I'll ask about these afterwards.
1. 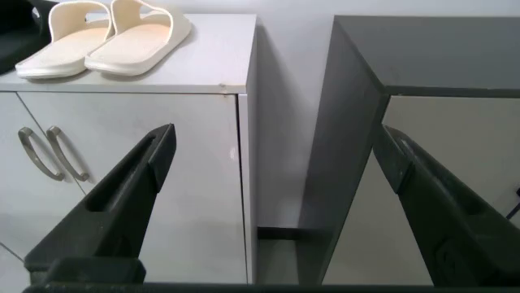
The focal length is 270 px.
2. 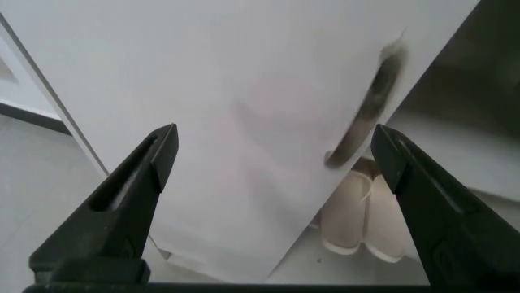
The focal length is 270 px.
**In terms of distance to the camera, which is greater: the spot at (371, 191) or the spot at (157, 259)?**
The spot at (157, 259)

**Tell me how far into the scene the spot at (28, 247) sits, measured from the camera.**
0.726 m

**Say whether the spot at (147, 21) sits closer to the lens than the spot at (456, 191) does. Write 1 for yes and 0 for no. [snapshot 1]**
0

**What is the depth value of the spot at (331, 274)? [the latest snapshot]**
0.612 m

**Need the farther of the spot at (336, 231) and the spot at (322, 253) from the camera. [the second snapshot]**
The spot at (322, 253)

